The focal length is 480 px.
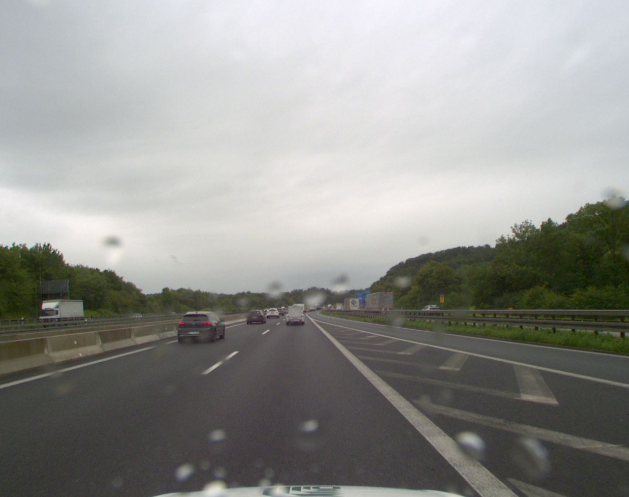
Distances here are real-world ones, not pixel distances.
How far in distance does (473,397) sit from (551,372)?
3810 mm

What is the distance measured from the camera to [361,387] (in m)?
8.83

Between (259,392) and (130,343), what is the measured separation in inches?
510

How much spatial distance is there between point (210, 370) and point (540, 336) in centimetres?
1403

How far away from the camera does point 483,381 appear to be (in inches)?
373

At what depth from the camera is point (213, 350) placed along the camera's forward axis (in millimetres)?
17559

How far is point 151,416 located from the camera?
6.52 meters

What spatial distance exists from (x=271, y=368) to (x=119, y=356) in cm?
680

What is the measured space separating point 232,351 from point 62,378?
714 centimetres

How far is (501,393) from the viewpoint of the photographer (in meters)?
8.14

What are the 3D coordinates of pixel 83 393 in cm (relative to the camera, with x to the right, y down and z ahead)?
(-432, 267, 844)

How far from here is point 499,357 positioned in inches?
544

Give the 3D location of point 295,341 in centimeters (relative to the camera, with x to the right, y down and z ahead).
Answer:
(-98, 432, 2178)

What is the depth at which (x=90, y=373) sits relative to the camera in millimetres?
11174

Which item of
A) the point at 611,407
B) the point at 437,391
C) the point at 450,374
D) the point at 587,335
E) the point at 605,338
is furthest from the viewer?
the point at 587,335

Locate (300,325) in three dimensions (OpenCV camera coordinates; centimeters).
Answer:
(-148, 701, 4281)

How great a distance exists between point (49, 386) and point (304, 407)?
5847mm

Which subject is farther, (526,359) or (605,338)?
(605,338)

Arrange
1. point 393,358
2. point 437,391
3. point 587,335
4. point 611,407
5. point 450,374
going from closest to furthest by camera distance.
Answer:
point 611,407 → point 437,391 → point 450,374 → point 393,358 → point 587,335

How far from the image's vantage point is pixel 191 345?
2055cm

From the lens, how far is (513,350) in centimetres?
1586

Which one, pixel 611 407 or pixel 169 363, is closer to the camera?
pixel 611 407

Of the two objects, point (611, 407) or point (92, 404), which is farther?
point (92, 404)
